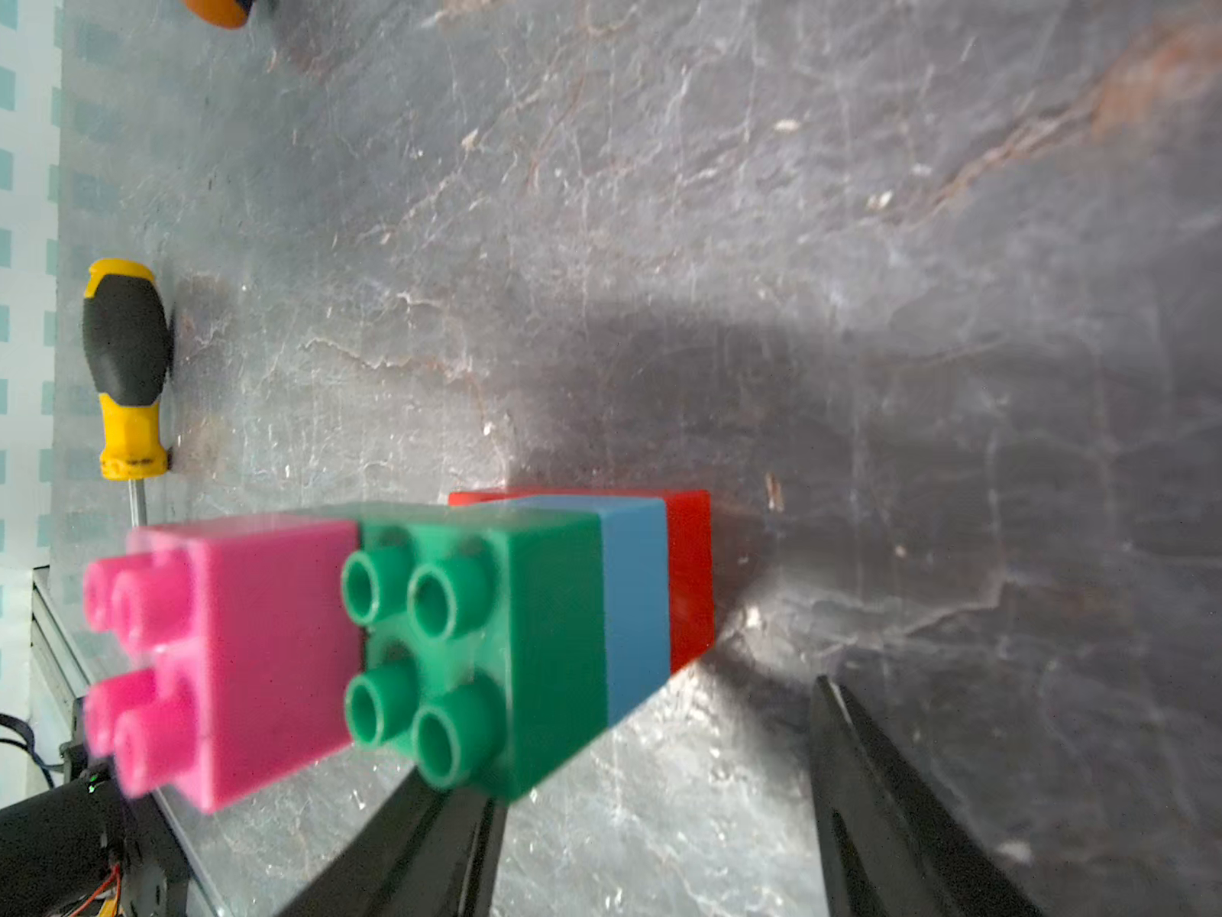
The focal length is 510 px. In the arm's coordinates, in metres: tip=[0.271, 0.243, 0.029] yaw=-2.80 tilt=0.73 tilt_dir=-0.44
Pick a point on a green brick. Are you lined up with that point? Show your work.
Green brick: pixel (486, 628)
Going straight down, the gripper lands at: (705, 694)
Gap right in the image ≈ -0.003 m
Gap up in the image ≈ 0.028 m
Image right, in the arm's axes = (cos(yaw), sin(yaw)) = (cos(-2.80), sin(-2.80)) = (-0.942, -0.335)
Image up, in the arm's axes = (-sin(yaw), cos(yaw)) = (0.335, -0.942)
Move = gap right × image right + gap up × image up = -0.003 × (-0.942, -0.335) + 0.028 × (0.335, -0.942) = (0.012, -0.025) m
New position = tip + move = (0.271, 0.243) + (0.012, -0.025) = (0.283, 0.218) m
Length of the move = √(0.012² + (-0.025)²) = 0.028 m
Lined up (within 0.02 m)? 0.028 ≥ 0.02, so no
